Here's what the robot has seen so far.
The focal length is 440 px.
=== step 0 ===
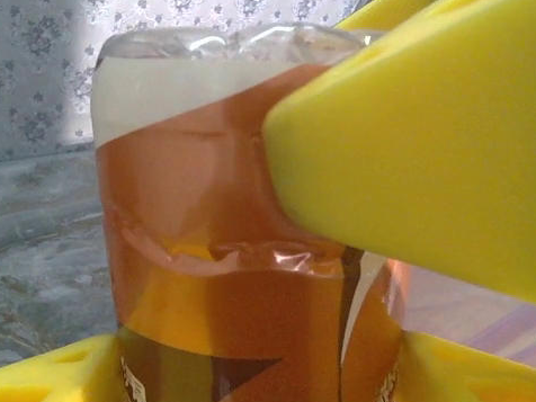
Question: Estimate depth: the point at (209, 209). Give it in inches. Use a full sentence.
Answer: The point at (209, 209) appears at a camera distance of 2.5 in.

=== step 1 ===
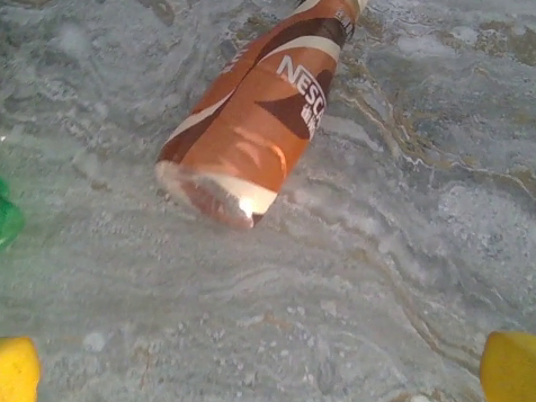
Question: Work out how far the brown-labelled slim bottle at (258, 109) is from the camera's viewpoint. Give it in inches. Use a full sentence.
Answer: The distance from the camera to the brown-labelled slim bottle at (258, 109) is 7.8 in.

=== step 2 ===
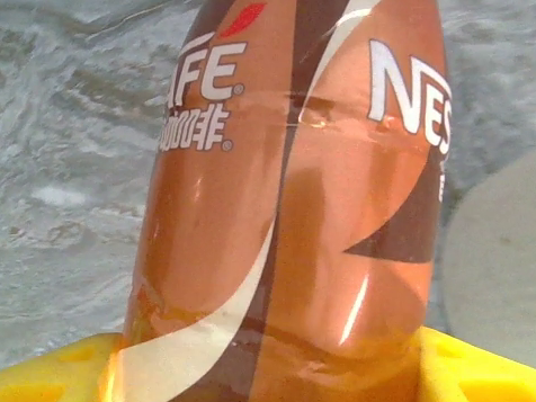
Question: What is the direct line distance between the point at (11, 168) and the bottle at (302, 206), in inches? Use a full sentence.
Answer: The Euclidean distance from the point at (11, 168) to the bottle at (302, 206) measures 10.9 in.

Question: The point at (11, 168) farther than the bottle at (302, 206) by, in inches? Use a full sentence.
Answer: The difference in camera distance, the point at (11, 168) minus the bottle at (302, 206), is 8.5 in.

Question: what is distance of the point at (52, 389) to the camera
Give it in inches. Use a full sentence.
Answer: From the viewpoint of this photo, the point at (52, 389) is 2.6 in away.

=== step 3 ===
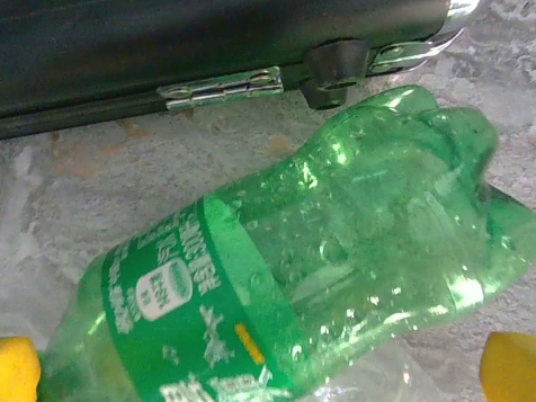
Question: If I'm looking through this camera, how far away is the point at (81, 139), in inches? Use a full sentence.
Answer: The point at (81, 139) sits 6.2 in from the camera.

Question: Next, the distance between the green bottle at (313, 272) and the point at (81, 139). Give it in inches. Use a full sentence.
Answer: The segment joining the green bottle at (313, 272) and the point at (81, 139) has a length of 4.1 in.

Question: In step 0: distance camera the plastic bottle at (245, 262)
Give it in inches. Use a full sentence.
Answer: The plastic bottle at (245, 262) is at a depth of 2.6 in.

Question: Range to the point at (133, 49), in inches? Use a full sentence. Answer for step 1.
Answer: The distance from the camera to the point at (133, 49) is 10.2 in.

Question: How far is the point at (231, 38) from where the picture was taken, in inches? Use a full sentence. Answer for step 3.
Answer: Relative to the camera, the point at (231, 38) sits at a depth of 3.7 in.

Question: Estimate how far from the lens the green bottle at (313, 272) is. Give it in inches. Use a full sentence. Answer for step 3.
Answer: The image puts the green bottle at (313, 272) at a depth of 4.1 in.

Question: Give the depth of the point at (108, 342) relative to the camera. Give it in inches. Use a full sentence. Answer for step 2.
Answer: The camera sees the point at (108, 342) at a depth of 3.1 in.

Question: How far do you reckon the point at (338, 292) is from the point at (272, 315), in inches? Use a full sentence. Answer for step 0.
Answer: The direct distance between the point at (338, 292) and the point at (272, 315) works out to 0.4 in.

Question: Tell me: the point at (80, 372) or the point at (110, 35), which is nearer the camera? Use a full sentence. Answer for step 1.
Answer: In the depth comparison of the point at (80, 372) and the point at (110, 35), the closer one is the point at (80, 372).

